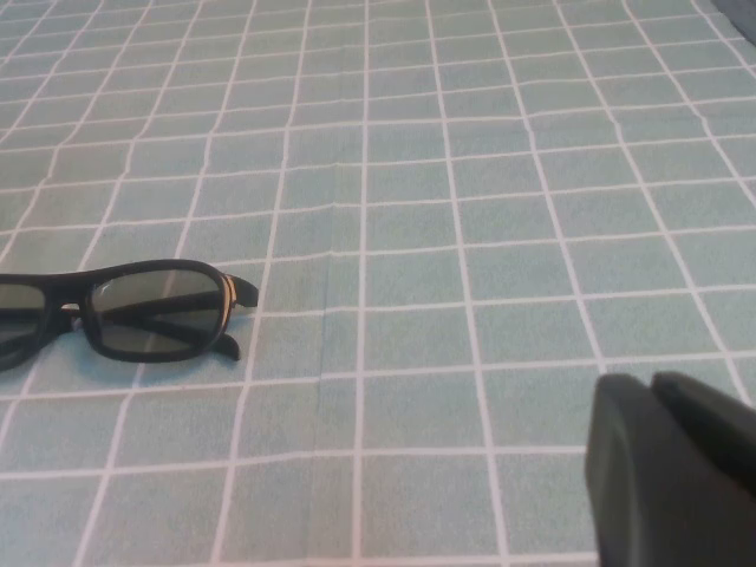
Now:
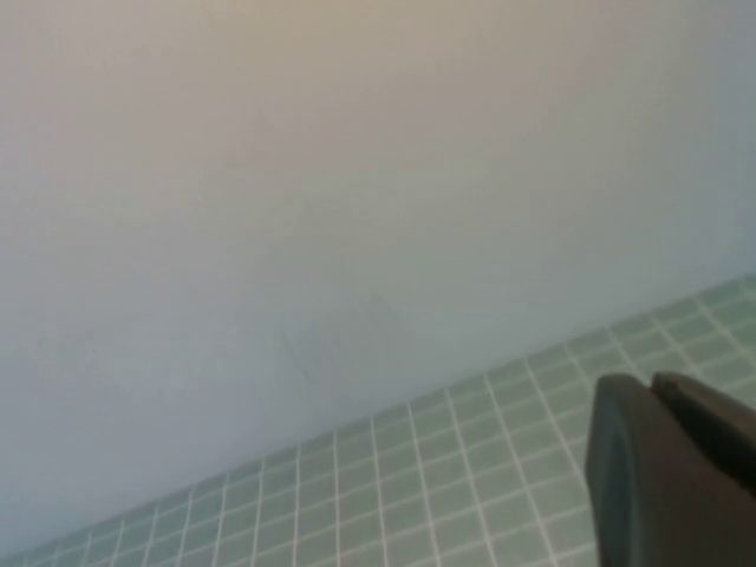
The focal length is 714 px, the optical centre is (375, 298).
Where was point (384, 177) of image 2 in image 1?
out of view
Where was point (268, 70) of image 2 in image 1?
out of view
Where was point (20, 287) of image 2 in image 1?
out of view
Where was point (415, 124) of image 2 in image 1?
out of view
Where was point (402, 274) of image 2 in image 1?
out of view
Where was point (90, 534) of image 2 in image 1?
out of view
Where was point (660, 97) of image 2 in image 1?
out of view
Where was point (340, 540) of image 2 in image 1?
[157, 29]
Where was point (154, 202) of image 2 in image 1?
out of view
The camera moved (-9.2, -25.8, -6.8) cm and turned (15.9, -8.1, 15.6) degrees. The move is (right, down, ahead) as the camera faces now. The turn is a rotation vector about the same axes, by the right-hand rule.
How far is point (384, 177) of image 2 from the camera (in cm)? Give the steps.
In image 1: out of view, so can't triangulate
Depth ≈ 73.0 cm
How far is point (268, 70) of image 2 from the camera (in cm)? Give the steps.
In image 1: out of view, so can't triangulate
Depth ≈ 66.4 cm
